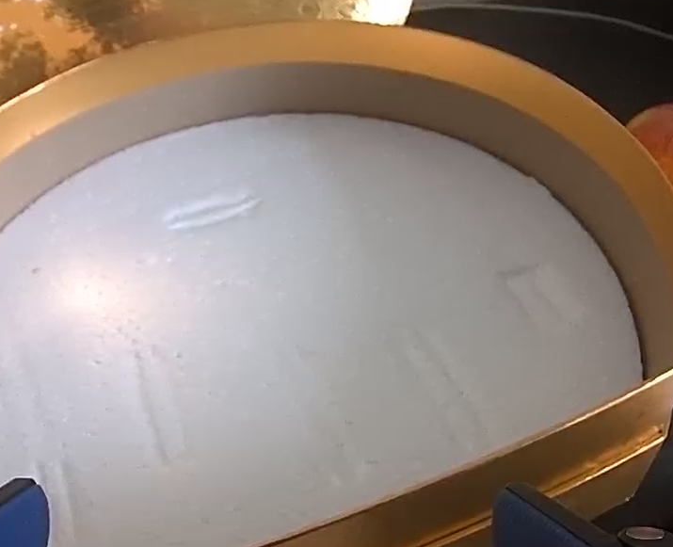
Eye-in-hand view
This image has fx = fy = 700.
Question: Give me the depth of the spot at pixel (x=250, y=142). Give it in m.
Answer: Roughly 0.429 metres.

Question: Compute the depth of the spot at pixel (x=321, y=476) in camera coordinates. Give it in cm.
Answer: Roughly 26.3 centimetres.

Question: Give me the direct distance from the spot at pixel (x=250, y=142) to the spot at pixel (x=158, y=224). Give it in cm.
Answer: Roughly 8.8 centimetres.

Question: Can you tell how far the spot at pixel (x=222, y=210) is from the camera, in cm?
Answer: Roughly 38.3 centimetres.

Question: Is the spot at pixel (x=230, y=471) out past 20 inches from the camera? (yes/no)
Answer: No.

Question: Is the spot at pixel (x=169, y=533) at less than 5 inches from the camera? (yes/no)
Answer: No.

